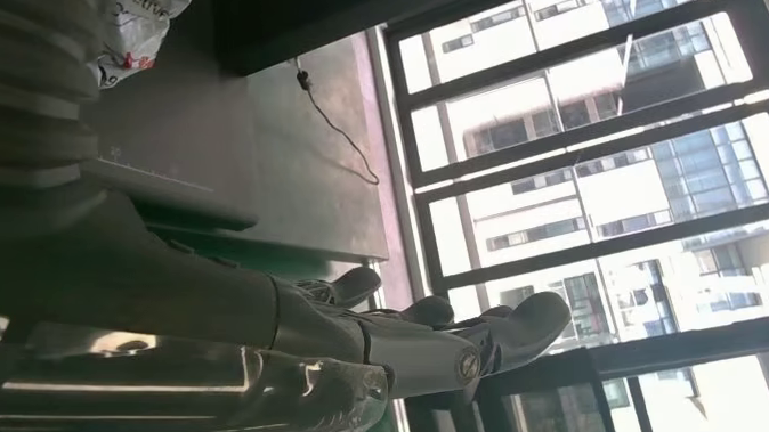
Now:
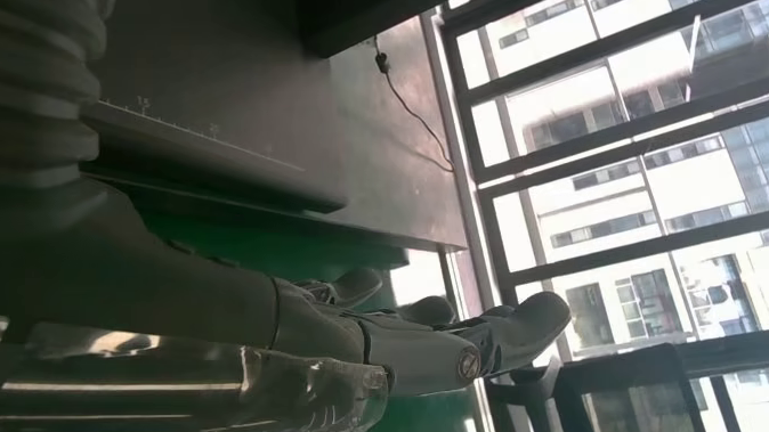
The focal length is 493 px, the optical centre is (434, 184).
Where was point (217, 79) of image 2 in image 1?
[120, 103]
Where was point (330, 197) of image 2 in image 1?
[240, 216]
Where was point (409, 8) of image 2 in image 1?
[323, 35]
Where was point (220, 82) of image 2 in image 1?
[124, 106]
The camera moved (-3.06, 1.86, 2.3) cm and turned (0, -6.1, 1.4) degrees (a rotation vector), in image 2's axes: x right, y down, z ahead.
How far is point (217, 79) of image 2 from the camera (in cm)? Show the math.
Same point in image 1: (120, 103)
Lens distortion: small
Corrected for the turn = (120, 103) rotated by (0, 6.1, -1.4) degrees = (188, 114)
Shift in y = 114 - 79 = 35 px
Pixels from centre = 114 - 184 = -70 px
Depth = (focal length · move down - pixels from centre · move ahead) / shift = (493 · 1.86 - (-70) · 2.3) / 35 = (916.98 - (-161)) / 35 = 1077.98 / 35 = 30.8 cm
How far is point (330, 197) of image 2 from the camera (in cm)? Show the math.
Same point in image 1: (240, 216)
Lens distortion: small
Corrected for the turn = (240, 216) rotated by (0, 6.1, -1.4) degrees = (299, 219)
Shift in x = 299 - 330 = -31 px
Pixels from centre = 299 - 434 = -135 px
Depth = (focal length · move right - pixels from centre · move ahead) / shift = (493 · (-3.06) - (-135) · 2.3) / (-31) = (-1508.58 - (-310.5)) / (-31) = -1198.08 / (-31) = 38.6 cm
